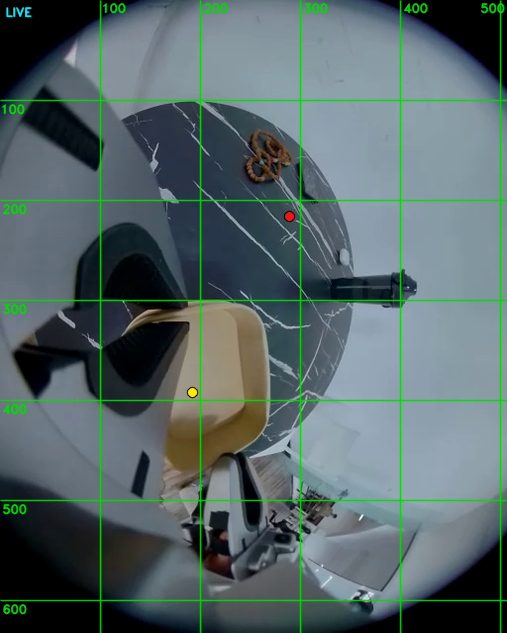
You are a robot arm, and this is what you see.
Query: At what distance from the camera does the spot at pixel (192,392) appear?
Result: 142 mm
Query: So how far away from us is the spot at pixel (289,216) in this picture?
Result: 258 mm
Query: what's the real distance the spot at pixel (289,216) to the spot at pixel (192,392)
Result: 328 mm
